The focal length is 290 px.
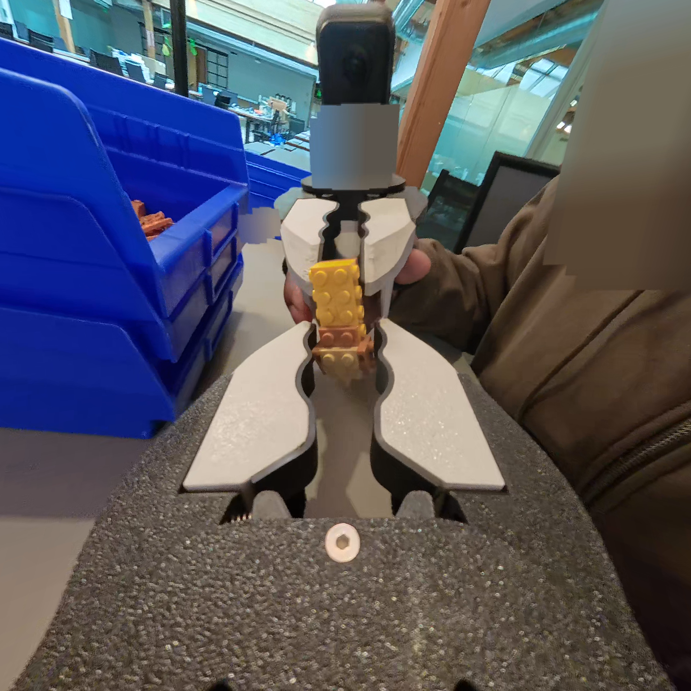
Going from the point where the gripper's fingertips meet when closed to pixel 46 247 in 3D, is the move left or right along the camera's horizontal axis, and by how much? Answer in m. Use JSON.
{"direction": "left", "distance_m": 0.108}

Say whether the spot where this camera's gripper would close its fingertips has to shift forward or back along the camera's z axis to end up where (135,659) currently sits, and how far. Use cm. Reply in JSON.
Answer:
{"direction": "back", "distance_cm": 10.6}

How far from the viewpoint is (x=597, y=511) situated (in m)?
0.200

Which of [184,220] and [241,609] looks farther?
[184,220]

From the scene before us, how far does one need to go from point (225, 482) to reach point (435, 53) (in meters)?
1.750

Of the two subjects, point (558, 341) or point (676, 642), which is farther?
point (558, 341)

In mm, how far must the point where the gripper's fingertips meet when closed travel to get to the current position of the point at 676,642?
247

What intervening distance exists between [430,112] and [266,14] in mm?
5768

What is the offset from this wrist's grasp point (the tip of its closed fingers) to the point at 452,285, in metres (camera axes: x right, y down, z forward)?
(0.128, -0.062, 0.201)

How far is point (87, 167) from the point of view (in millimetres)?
91

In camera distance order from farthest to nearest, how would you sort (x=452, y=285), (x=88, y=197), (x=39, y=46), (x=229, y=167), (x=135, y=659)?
(x=39, y=46) > (x=452, y=285) > (x=229, y=167) > (x=88, y=197) > (x=135, y=659)

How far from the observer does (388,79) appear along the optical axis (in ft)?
0.574

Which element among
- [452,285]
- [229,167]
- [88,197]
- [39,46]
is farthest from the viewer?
[39,46]

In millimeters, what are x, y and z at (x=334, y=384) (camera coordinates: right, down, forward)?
(-11, 38, 280)

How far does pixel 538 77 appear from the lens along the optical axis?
330.6 centimetres

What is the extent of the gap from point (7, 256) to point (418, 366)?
6.07 inches

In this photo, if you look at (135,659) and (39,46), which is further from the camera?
(39,46)

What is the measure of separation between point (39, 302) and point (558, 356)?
0.326m

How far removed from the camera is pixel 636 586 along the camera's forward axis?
17.7 centimetres

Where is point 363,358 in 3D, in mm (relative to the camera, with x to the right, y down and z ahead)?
(7, 5, 118)

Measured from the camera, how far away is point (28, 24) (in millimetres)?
4241

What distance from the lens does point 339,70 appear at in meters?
0.172

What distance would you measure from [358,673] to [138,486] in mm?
54

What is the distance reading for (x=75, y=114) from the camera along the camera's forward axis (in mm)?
82

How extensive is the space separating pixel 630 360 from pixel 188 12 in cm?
767.3

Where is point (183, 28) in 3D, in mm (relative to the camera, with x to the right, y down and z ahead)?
(-557, -1087, 996)

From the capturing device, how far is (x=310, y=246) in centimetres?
13.0
